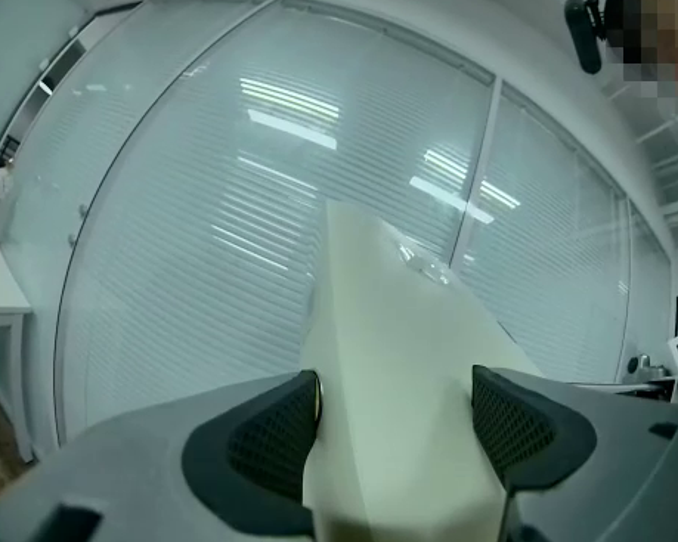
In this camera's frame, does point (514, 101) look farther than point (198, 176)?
Yes

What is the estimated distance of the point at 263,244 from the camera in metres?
0.547

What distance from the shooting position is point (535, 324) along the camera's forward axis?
538 millimetres

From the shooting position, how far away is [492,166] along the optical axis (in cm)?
59.2

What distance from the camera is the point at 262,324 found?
1.734ft

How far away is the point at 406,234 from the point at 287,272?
321 millimetres

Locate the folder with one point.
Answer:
[406,369]

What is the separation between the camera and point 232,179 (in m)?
0.558

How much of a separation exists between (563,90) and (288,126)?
1.549 m

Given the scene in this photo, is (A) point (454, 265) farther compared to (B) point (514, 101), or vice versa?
(B) point (514, 101)

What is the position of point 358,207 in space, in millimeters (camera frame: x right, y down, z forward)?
(47, -165, 565)

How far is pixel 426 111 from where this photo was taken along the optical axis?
609mm

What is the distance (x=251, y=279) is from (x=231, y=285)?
0.054 meters

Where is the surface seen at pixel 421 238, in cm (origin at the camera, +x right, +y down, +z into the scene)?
(22.0, -8.8, 56.5)

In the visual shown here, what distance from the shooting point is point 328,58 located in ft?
2.031

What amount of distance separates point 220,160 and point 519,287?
3.136ft

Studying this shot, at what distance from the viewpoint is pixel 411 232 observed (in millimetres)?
566
